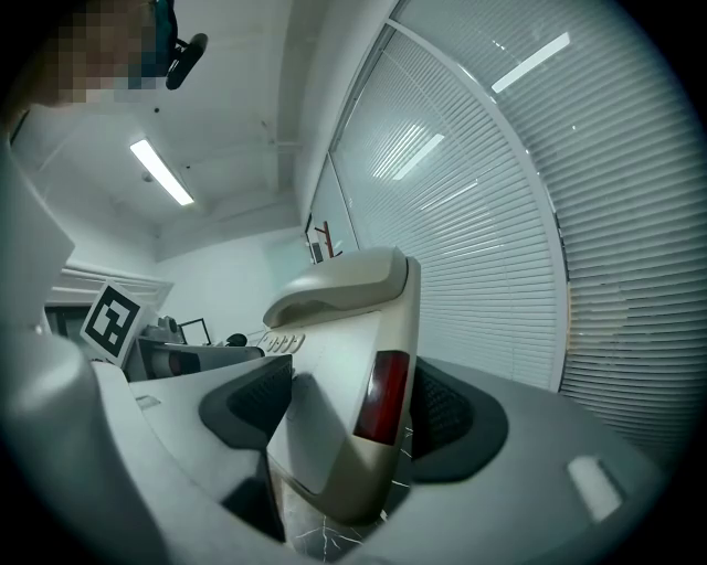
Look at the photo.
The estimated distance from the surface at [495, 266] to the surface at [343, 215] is 49.3 in.
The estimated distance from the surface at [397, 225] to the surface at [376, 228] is 8.1 in.
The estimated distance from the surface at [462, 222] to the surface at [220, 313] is 151.1 in.
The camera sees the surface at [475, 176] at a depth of 17.9 in.
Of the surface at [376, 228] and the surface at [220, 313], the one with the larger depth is the surface at [220, 313].
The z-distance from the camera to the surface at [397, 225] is 35.4 in.
